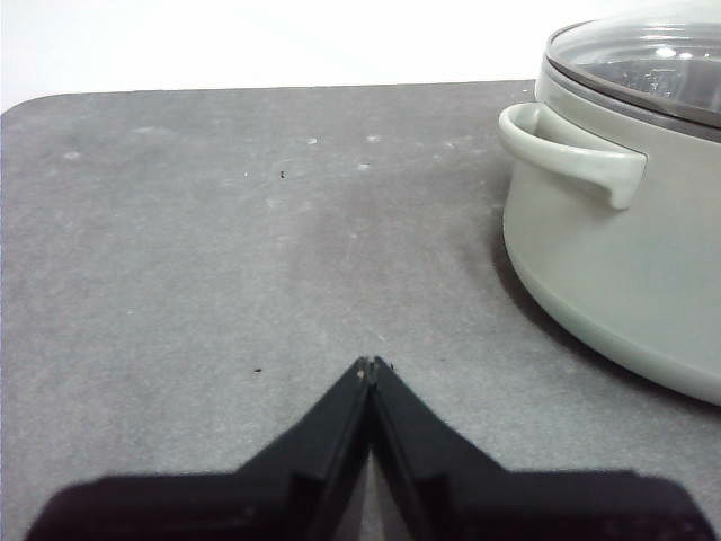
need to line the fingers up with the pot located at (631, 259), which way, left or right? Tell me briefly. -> Horizontally, the pot located at (631, 259) is offset from the gripper to the right.
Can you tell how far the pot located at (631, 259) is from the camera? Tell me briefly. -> The camera is separated from the pot located at (631, 259) by 0.225 m.
